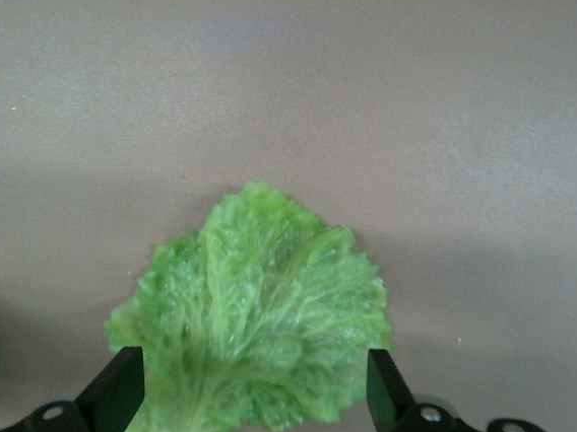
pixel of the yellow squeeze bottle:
not in view
